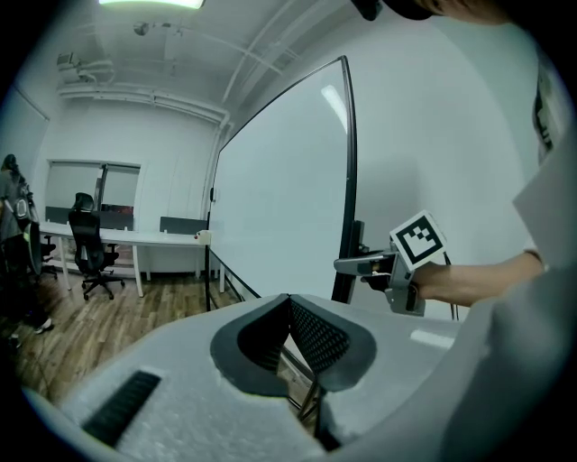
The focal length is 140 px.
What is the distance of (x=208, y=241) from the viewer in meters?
0.956

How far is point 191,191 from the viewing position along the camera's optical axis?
6.379 ft

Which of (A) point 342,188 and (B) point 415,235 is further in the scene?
(A) point 342,188

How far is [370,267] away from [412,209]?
444mm

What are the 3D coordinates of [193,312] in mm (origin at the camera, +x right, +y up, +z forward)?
(-1091, -958, 1215)

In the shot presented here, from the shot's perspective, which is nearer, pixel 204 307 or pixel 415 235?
pixel 415 235

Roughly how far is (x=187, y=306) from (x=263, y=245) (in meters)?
1.654

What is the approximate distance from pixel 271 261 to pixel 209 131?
282.1 cm

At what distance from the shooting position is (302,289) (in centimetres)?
33.6

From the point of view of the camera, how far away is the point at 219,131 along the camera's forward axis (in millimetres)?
2061

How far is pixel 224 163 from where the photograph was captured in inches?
33.98

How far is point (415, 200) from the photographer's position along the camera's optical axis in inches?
16.83

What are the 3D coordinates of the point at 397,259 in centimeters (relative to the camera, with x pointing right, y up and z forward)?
(16.4, -4.7, 17.2)

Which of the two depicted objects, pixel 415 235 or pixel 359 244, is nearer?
pixel 415 235

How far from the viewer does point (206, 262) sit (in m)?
1.075

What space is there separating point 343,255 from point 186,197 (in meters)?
2.500

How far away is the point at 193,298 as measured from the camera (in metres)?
1.466

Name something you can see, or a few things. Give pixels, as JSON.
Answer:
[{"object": "whiteboard", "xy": [279, 198]}]
